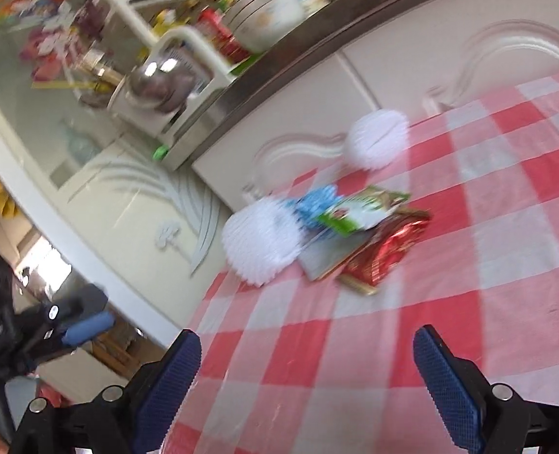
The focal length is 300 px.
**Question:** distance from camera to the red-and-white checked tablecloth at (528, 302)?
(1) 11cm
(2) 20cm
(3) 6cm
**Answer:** (1) 11cm

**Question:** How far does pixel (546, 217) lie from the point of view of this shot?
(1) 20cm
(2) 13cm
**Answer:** (2) 13cm

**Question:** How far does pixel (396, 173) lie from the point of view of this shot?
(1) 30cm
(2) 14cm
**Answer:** (1) 30cm

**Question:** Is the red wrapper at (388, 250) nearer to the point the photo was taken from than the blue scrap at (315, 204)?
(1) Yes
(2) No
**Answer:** (1) Yes

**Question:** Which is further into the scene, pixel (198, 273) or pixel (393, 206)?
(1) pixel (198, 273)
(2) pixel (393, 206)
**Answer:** (1) pixel (198, 273)

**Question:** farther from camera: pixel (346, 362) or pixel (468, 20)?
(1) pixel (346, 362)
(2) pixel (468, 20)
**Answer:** (2) pixel (468, 20)

